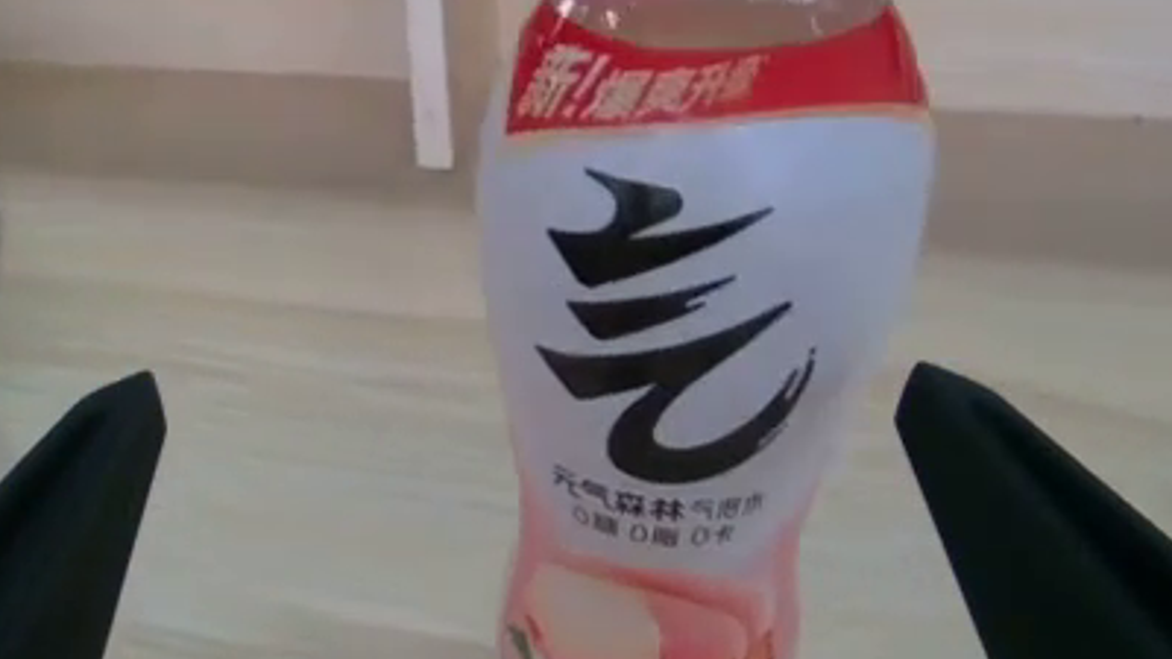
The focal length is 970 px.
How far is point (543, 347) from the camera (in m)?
0.136
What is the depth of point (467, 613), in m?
0.273
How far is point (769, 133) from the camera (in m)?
0.108
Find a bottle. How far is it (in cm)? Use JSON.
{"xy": [690, 414], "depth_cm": 13.4}
